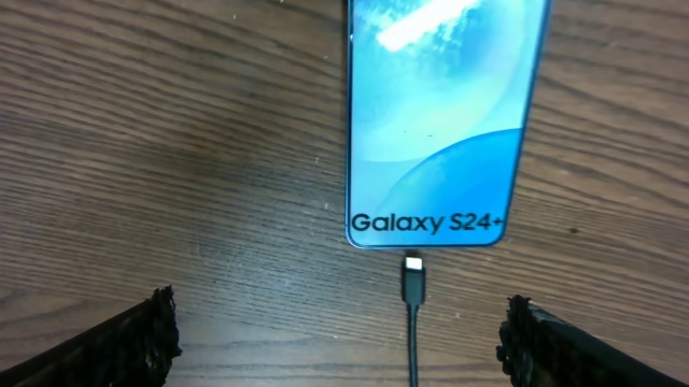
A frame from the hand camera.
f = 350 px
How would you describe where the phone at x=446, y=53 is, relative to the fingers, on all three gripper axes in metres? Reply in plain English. 0.040 meters right, 0.062 meters up and 0.076 meters forward, relative to the hand.
